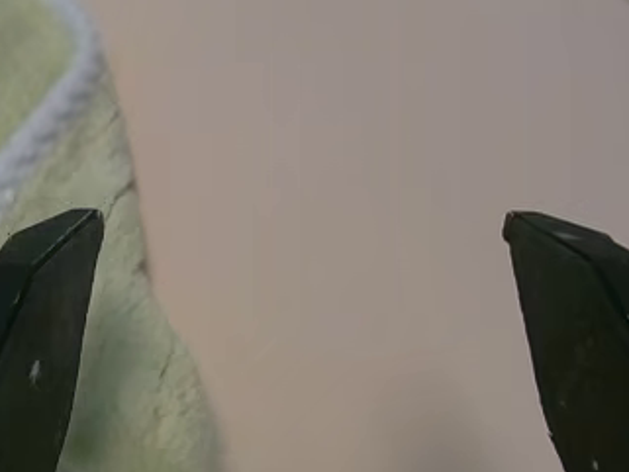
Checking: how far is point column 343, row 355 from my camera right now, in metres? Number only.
0.207
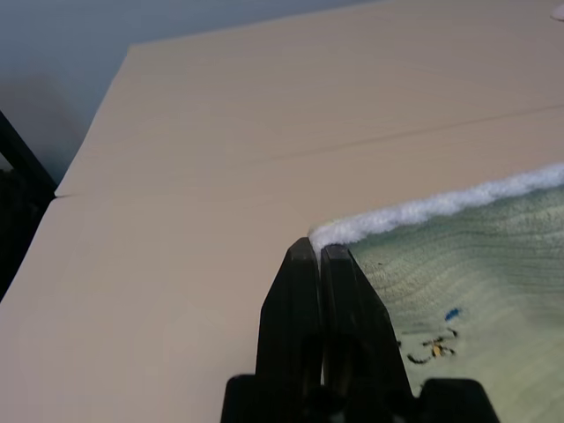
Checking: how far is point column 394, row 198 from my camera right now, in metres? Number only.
0.376
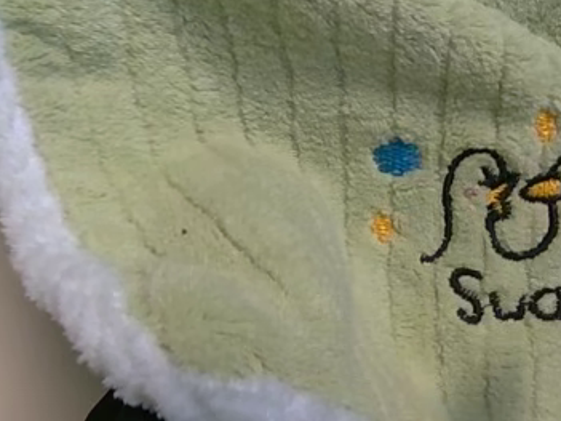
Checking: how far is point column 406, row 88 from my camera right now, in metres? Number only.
0.156
